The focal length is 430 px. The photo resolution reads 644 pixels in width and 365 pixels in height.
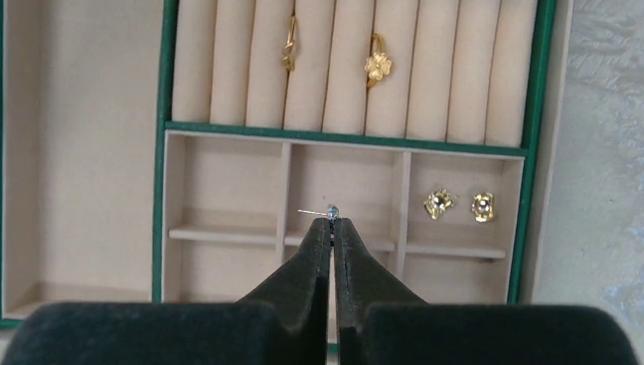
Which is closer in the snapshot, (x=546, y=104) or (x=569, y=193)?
(x=546, y=104)

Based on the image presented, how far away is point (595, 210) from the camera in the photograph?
0.748 ft

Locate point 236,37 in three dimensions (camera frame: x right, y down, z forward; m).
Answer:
(-0.033, -0.057, 0.170)

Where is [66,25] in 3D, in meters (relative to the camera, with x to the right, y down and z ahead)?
(-0.107, -0.066, 0.184)

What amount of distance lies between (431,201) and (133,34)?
14.4cm

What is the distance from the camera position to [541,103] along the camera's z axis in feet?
0.551

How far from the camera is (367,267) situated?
3.88 inches

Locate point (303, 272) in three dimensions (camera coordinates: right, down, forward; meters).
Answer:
(-0.004, 0.020, 0.095)

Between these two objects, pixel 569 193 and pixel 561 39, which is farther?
pixel 569 193

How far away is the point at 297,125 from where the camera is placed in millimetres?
172

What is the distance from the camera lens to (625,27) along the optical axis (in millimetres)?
218

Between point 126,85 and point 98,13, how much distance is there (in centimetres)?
3.1

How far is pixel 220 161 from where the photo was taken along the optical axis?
7.26 inches

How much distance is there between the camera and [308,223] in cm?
18.7

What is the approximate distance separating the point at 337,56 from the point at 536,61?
0.257ft

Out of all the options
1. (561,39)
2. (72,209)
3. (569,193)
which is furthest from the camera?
(569,193)

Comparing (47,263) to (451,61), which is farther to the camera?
(47,263)

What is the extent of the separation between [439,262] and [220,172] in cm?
10.2

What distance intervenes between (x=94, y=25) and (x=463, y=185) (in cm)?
17.1

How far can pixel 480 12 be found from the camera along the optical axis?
166 mm

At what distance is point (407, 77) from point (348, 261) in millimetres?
95

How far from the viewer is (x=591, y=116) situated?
223 mm

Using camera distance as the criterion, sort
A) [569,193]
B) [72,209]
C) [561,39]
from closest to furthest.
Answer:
[561,39]
[72,209]
[569,193]
